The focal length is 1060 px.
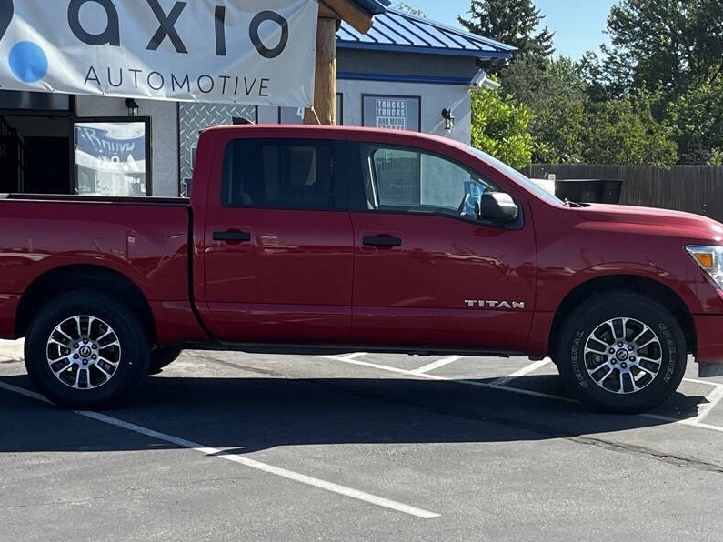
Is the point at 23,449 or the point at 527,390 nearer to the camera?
the point at 23,449

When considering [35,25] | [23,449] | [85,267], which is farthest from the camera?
[35,25]

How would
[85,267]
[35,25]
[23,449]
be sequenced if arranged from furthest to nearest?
1. [35,25]
2. [85,267]
3. [23,449]

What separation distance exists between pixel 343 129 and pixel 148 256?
5.56 feet

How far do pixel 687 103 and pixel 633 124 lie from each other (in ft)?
52.9

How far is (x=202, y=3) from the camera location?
11.9 m

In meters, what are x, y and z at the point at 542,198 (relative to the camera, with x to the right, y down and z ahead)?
(1.30, -0.52, 7.69)

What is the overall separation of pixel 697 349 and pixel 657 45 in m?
58.6

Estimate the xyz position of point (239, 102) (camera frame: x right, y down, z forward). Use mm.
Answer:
(-1389, -1922, 12072)

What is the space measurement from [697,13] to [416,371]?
5638 centimetres

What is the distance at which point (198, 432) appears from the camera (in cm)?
707

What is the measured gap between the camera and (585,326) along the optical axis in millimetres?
7543

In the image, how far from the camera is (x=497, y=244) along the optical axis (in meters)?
7.51

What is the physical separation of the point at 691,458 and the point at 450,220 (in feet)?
7.45

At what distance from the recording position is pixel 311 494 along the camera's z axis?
568 cm

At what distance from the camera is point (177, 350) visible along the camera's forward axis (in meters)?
8.89

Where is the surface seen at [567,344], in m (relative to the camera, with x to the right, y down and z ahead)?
(1.46, 0.52, 7.57)

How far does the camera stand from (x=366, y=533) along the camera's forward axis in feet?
16.6

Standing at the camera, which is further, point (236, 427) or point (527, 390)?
point (527, 390)

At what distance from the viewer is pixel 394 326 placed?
7554 mm

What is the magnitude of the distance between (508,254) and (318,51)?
222 inches

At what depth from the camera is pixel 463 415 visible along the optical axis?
7745mm
